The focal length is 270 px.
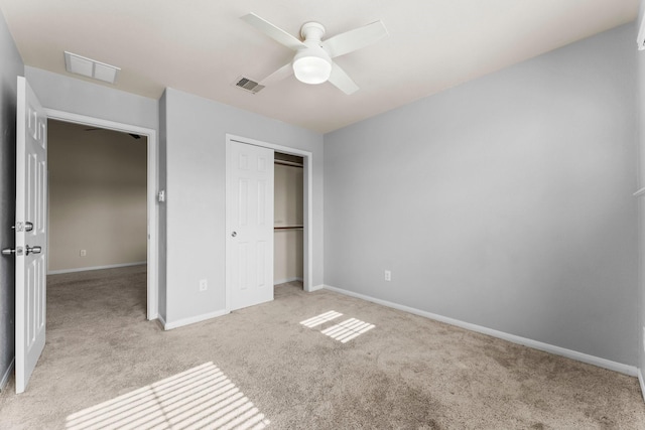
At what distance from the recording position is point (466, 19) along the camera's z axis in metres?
1.81

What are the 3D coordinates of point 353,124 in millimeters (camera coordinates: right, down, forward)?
(424, -1251, 3793)

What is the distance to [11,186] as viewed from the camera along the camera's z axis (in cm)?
196

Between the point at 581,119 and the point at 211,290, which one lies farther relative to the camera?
the point at 211,290

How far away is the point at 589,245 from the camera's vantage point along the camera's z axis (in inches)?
79.8

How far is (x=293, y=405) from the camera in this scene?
1.60m

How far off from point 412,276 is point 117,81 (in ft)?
11.7

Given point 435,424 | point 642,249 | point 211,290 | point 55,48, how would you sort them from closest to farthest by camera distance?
point 435,424, point 642,249, point 55,48, point 211,290

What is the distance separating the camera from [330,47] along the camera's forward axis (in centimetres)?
180

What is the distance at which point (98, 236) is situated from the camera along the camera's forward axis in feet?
18.5

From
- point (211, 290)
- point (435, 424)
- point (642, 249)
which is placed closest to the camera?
point (435, 424)

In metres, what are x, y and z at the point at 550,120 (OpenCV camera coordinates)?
(1.82, -0.75, 2.19)

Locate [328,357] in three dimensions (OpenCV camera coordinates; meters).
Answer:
(0.04, 1.12, 2.14)

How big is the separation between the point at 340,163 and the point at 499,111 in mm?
2022

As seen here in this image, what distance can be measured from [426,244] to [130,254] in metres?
6.20

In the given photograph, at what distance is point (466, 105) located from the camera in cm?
268

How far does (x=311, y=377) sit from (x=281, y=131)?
2956 millimetres

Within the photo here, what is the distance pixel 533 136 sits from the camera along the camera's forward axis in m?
2.27

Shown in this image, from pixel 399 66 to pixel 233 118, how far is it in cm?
192

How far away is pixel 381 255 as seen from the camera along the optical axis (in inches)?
136

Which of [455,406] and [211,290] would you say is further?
[211,290]

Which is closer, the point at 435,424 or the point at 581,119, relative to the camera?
the point at 435,424

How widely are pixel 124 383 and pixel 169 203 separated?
1.55 m
